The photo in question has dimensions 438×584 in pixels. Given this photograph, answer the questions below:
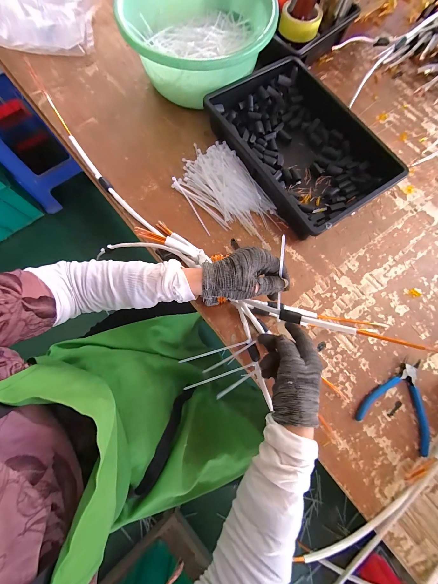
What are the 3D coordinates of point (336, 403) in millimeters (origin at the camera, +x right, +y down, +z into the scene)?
(200, 190, 362)

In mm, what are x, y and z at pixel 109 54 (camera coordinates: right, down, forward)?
(-277, -603, 539)

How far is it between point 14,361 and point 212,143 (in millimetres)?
501

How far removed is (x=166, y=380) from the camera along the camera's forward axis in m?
0.479

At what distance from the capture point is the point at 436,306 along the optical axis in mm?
404

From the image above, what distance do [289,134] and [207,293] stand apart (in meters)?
0.453

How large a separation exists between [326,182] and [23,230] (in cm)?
154.8

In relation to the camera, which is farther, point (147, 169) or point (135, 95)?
point (135, 95)

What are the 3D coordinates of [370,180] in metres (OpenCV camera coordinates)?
(0.318, -0.235, 0.447)

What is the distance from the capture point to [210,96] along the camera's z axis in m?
0.434

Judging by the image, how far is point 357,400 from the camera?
36.1 cm

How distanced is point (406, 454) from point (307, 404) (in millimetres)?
267

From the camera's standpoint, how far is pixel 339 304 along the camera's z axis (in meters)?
0.406

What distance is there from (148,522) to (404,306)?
3.960 ft

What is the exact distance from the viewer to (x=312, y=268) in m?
0.421

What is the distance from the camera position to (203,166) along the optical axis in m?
0.448

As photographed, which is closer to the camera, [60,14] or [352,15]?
[60,14]

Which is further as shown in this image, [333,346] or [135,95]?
[135,95]

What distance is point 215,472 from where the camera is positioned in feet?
1.444

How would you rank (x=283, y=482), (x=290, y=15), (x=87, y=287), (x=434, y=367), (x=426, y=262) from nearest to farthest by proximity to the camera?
(x=283, y=482)
(x=87, y=287)
(x=434, y=367)
(x=426, y=262)
(x=290, y=15)

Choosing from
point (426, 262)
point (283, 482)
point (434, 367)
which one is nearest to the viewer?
point (283, 482)

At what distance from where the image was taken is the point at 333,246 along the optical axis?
43.3 centimetres

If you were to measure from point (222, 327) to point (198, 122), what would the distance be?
0.473 metres
